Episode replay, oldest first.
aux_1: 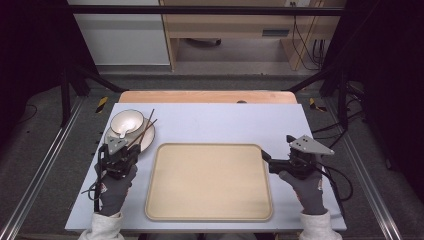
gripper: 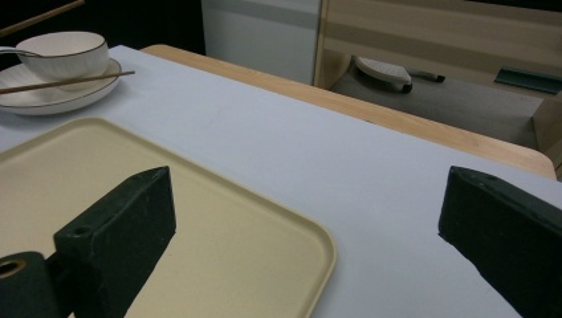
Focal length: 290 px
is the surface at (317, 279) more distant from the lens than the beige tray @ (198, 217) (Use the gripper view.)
No
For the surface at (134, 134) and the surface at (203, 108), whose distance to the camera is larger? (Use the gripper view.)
The surface at (203, 108)
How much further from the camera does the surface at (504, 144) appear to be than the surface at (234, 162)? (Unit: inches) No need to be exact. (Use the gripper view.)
3 inches
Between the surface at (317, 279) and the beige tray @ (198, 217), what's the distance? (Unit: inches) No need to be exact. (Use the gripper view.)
5 inches
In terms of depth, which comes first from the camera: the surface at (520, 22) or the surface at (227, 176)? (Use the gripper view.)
The surface at (227, 176)
